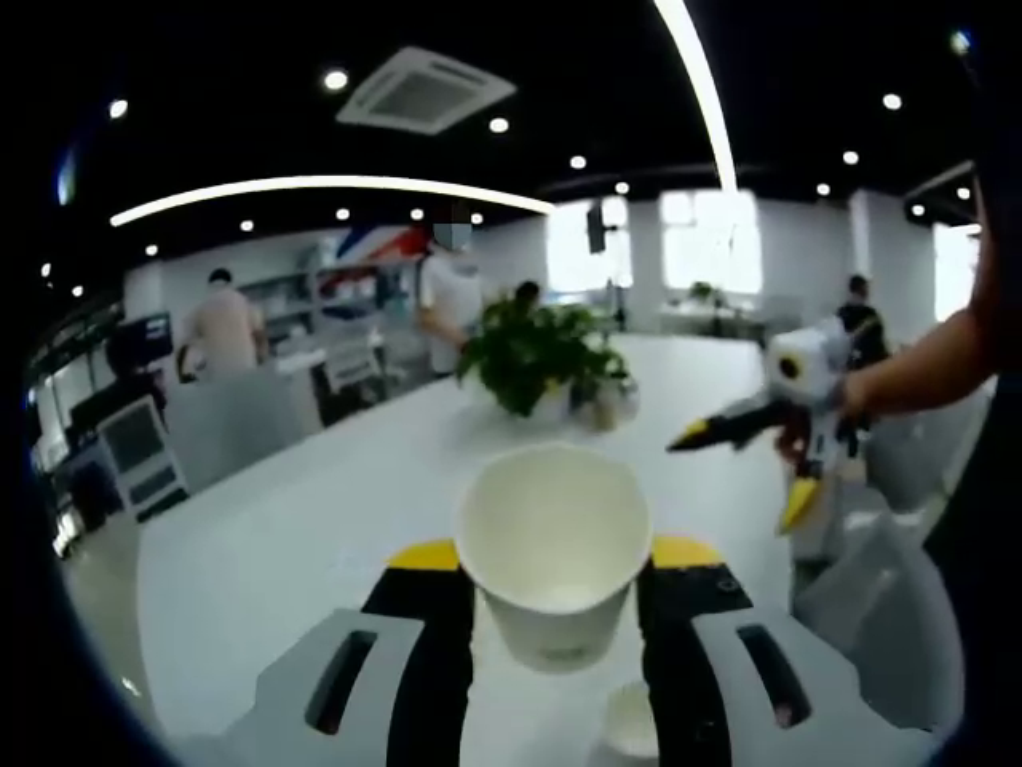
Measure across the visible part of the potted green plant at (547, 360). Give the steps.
Real size ≈ 39.8 cm
Edge pixels: (463, 351), (629, 369)
Apparent size = √((629 − 463)² + (369 − 351)²) = 167 px
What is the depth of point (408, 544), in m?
0.456
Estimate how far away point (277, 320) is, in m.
3.537
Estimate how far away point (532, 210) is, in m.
5.766
